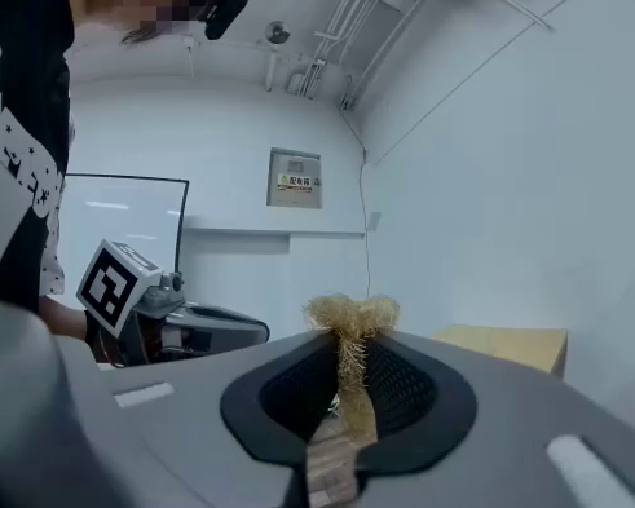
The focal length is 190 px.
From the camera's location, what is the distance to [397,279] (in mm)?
1434

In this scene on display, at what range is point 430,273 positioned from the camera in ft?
3.707

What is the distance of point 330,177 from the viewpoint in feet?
5.573

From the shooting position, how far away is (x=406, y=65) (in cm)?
110.0

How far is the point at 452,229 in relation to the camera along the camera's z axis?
95.6 cm

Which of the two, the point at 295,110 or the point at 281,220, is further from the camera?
the point at 295,110

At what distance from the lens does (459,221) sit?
0.900 m

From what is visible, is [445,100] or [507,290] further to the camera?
[445,100]

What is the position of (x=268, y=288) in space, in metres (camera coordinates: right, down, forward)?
(-0.383, 0.272, 1.527)

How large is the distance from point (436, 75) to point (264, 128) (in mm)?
1522

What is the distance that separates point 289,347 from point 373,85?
2348 millimetres

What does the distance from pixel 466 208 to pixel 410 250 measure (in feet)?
1.674

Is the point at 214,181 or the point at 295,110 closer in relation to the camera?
the point at 214,181

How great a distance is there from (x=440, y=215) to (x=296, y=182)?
3.890ft

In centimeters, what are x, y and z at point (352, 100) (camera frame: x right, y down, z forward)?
(34.5, -174.5, 179.5)

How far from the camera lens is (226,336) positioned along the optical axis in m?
0.178

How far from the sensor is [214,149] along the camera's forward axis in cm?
146.7
